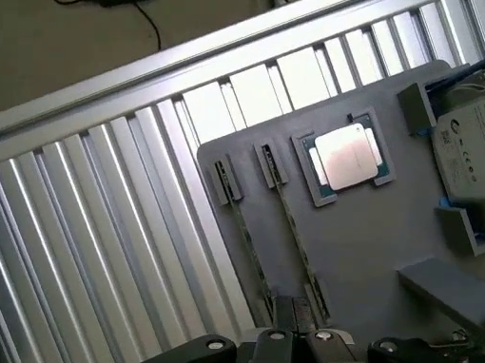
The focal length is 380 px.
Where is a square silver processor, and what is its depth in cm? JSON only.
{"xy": [344, 149], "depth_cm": 27.5}
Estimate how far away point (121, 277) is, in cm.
30.3
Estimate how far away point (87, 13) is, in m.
1.14
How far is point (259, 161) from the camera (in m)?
0.29
